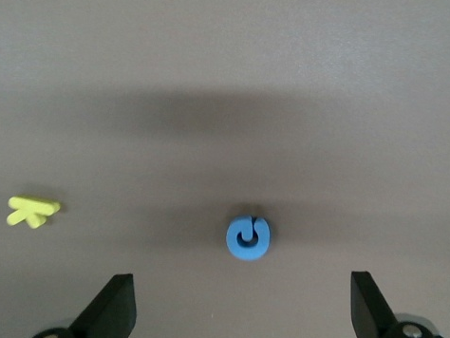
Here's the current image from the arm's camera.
The distance separating the blue round letter near (247, 237) from the fingertips is 0.10 metres.
Expressed in the hand's own frame, the displacement to the yellow letter near (32, 212) is 0.16 metres left, 0.00 metres up and 0.10 metres forward.
